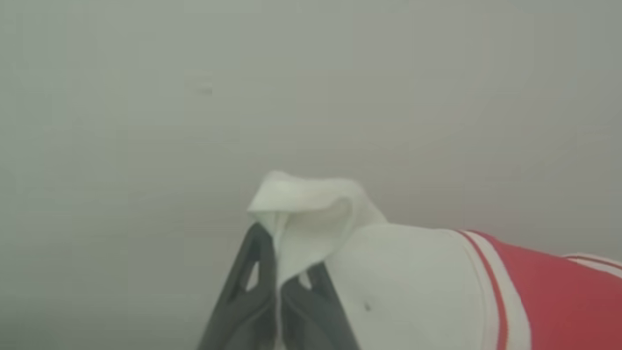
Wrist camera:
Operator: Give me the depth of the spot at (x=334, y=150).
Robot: 12.2 inches.
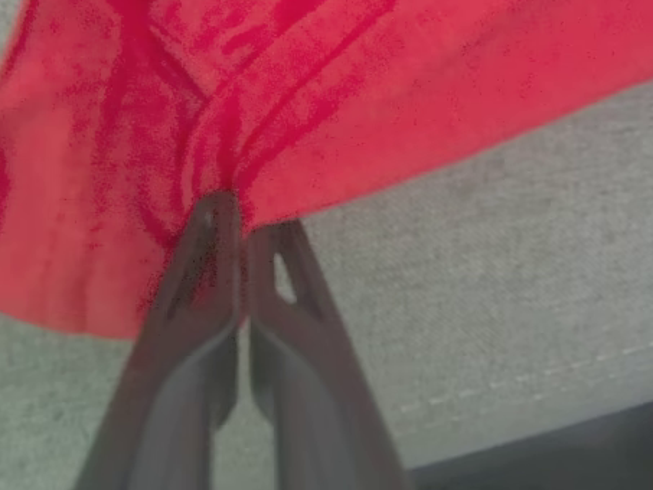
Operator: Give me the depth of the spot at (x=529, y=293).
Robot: 6.0 inches.
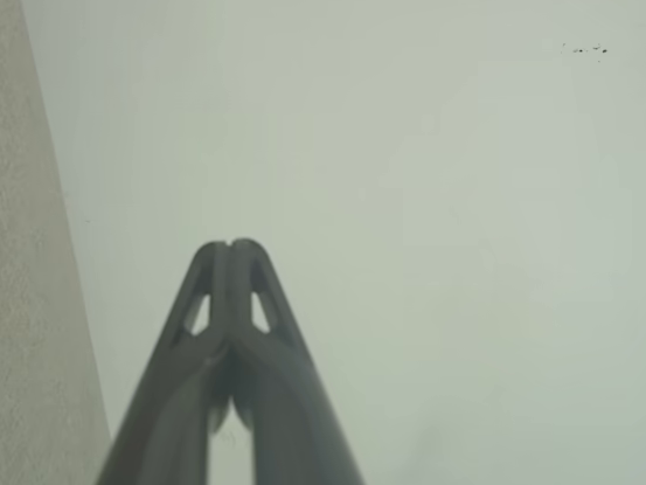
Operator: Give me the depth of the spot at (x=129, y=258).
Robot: 27.4 inches.
